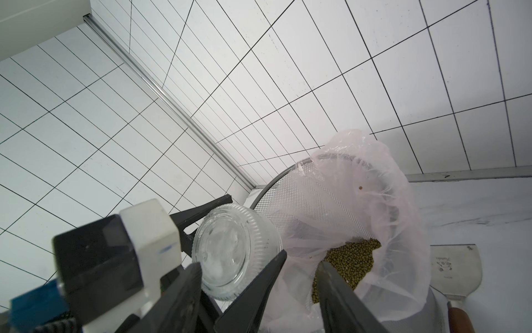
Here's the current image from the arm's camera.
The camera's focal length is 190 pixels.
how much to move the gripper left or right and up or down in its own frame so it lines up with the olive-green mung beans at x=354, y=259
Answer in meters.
Right 0.189 m; down 0.233 m.
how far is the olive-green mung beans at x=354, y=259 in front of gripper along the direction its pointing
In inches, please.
About 7.6 in.
